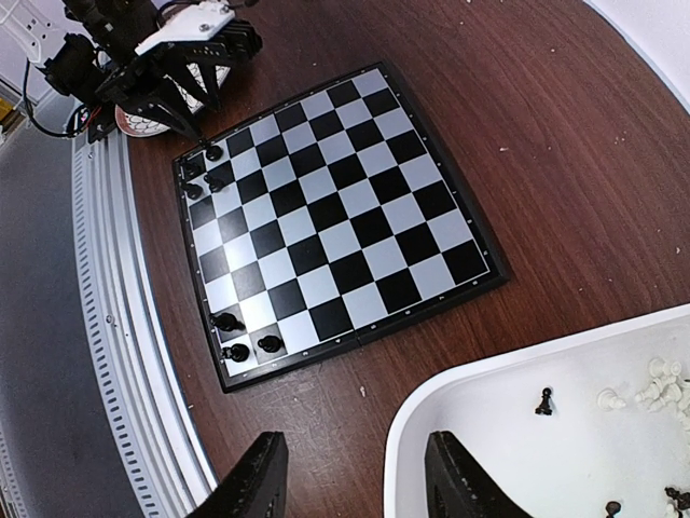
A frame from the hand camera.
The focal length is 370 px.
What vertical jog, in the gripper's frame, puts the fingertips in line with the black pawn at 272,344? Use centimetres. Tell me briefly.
You'd move 11.3 cm down.
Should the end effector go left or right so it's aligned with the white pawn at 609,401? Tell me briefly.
Right, I think.
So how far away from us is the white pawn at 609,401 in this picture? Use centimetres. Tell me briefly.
Close to 25.8 cm.
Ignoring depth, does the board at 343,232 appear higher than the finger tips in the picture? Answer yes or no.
Yes.
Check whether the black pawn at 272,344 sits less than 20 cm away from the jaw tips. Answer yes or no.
no
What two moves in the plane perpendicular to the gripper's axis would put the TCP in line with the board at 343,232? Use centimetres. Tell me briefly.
The gripper should go 0.9 cm left and 2.7 cm down.
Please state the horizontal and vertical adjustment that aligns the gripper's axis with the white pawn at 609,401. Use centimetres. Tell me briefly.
You'd move 23.4 cm right and 13.8 cm down.
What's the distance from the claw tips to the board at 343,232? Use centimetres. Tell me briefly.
The fingertips are 25.3 cm from the board.
